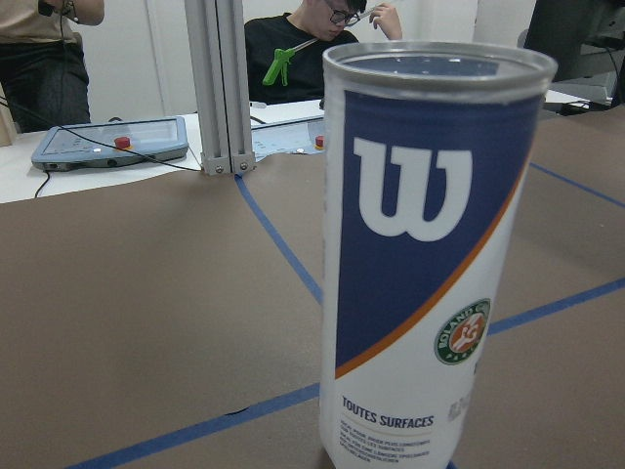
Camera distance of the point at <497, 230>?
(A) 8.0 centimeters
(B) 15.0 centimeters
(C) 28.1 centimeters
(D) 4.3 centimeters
B
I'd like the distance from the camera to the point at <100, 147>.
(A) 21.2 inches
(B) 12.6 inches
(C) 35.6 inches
C
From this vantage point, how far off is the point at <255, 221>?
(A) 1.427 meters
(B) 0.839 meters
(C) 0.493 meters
C
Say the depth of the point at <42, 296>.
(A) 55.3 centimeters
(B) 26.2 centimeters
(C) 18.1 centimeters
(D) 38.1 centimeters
D
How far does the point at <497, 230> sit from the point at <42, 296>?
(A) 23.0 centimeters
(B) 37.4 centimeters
B
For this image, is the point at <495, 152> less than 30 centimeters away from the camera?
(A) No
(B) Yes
B
